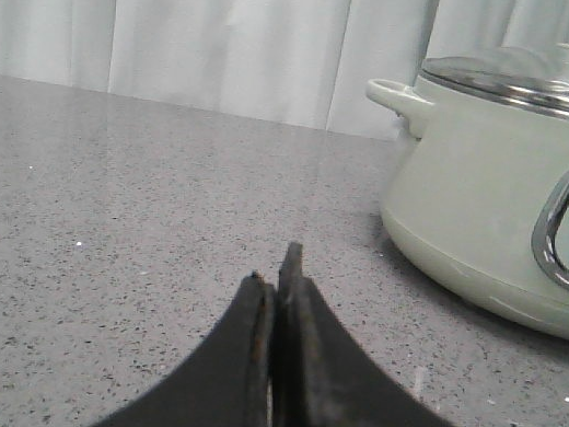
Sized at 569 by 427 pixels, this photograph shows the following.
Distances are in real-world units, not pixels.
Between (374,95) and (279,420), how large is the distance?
28.6cm

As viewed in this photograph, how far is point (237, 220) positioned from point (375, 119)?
0.419m

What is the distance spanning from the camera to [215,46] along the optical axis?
74.0 cm

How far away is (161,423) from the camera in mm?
63

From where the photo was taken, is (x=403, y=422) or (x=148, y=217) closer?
(x=403, y=422)

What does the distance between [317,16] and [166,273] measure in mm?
510

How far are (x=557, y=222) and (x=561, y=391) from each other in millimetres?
86

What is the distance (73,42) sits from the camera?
0.739 metres

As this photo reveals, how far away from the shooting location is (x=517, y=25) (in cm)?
71.9

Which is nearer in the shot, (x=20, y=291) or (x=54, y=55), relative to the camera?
(x=20, y=291)

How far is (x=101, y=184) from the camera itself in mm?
440

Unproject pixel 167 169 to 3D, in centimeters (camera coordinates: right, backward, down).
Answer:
(-10.9, -50.2, -4.2)

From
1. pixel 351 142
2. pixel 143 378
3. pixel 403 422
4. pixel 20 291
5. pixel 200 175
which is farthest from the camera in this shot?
pixel 351 142

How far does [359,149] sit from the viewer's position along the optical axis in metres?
0.695

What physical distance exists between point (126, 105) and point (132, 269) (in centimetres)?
44.6

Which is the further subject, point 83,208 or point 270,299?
point 83,208

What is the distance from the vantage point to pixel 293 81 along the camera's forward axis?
75.8cm

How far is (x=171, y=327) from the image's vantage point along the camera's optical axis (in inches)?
10.82

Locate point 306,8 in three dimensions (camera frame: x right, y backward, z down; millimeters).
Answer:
(30, -716, -277)

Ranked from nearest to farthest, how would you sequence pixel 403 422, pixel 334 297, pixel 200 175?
pixel 403 422, pixel 334 297, pixel 200 175

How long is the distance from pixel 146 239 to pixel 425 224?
7.22 inches

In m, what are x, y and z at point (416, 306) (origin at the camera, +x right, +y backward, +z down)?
(0.082, -0.336, 0.057)

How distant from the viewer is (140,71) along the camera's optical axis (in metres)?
0.753
